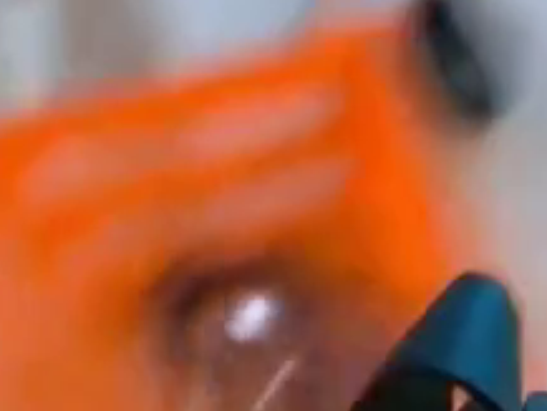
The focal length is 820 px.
What's nearer the camera in this picture, point (51,74) or the blurred orange basket at pixel (165,266)?
Answer: the blurred orange basket at pixel (165,266)
Tell me the distance between the camera and point (505,243).
Answer: approx. 23.6 cm
Quick one: depth of point (371,351)?
Answer: approx. 21.9 cm
Is point (402,54) more distant from the camera than 50 cm? Write 1 for yes and 0 for no.
Answer: 0
Which is the far one, point (162,13) or point (326,316)?
Answer: point (162,13)
Determine the distance from point (371,351) to the blurred orange basket at pixel (165,266).
Answer: approx. 6.7 cm
Give me the depth of point (328,334).
Answer: approx. 22.5 cm
